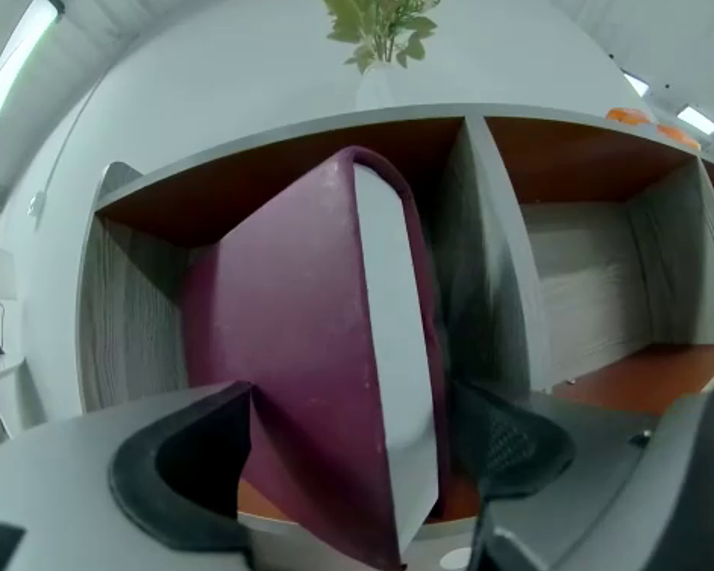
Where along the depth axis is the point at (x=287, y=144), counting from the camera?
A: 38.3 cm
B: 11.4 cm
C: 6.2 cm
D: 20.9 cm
B
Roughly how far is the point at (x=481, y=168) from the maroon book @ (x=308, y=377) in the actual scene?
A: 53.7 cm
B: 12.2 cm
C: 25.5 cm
B
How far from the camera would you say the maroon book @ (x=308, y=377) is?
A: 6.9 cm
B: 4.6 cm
A
